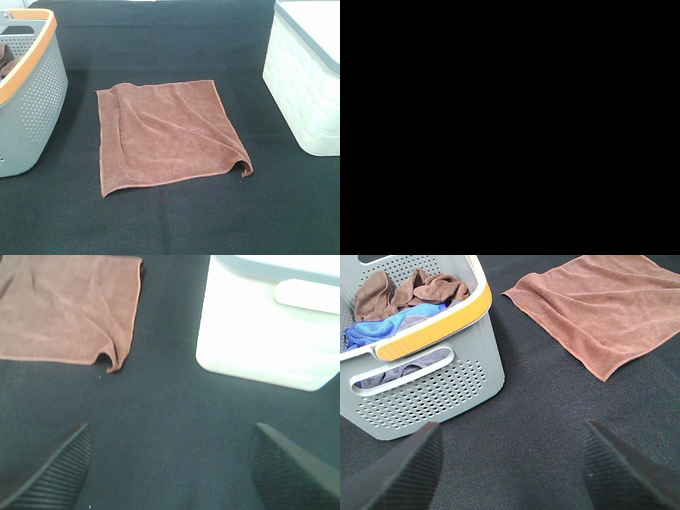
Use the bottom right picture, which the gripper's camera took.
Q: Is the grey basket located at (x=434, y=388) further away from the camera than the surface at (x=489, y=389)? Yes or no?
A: no
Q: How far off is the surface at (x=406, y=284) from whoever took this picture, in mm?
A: about 567 mm
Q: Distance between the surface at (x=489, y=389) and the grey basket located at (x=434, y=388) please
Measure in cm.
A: about 8.9 cm
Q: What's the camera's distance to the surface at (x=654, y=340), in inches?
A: about 17.8 in
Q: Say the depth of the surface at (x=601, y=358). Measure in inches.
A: about 17.5 in
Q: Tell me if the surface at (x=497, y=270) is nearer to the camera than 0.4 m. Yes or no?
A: no
